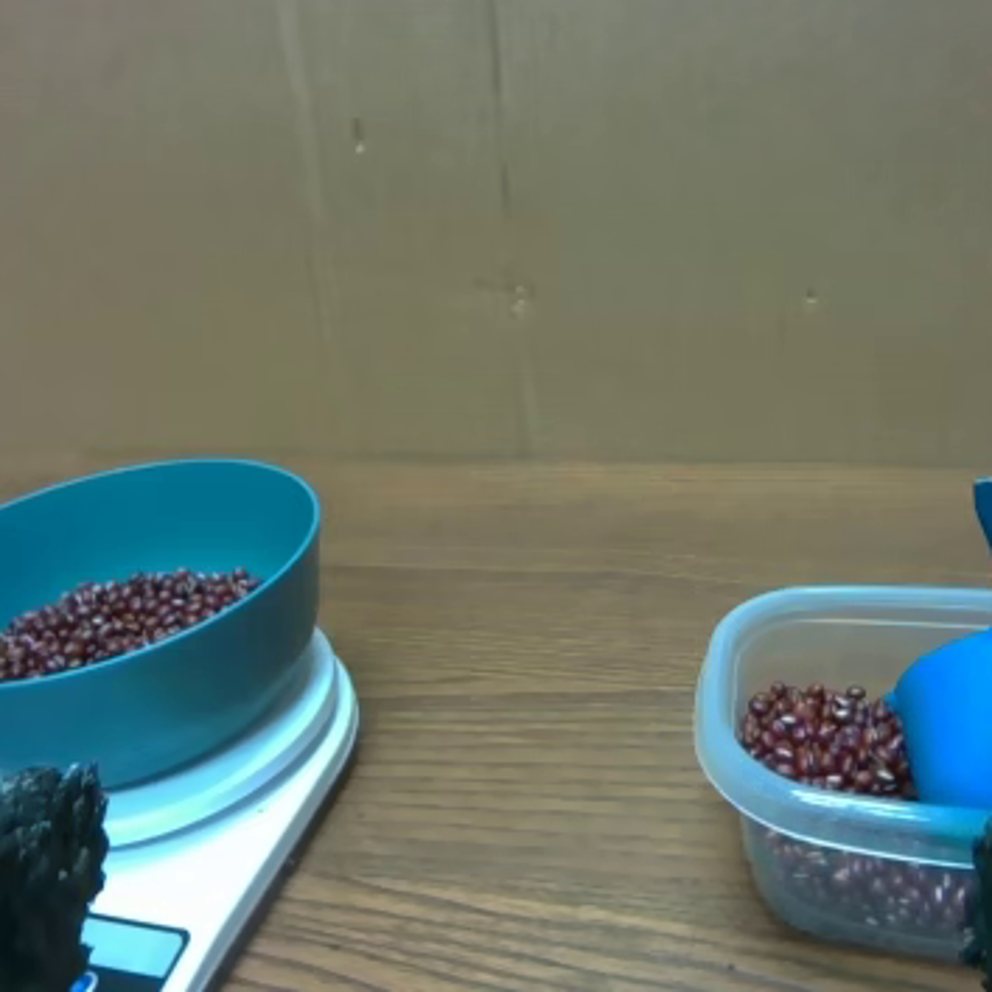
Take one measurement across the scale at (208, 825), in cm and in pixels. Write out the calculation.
Actual size: about 5.7 cm
Edge pixels: (152, 780), (287, 870)
Size in the image = sqrt((287 - 152)^2 + (870 - 780)^2) = 162 px
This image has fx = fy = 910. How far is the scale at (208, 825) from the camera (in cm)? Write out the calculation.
Distance from the camera = focal length * actual size / size in the image = 910 * 5.7 / 162 = 32.0 cm
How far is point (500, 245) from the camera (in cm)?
60.1
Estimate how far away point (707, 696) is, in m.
0.288
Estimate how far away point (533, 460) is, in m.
0.654
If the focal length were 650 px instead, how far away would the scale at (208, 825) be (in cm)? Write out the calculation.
Distance from the camera = focal length * actual size / size in the image = 650 * 5.7 / 162 = 22.9 cm
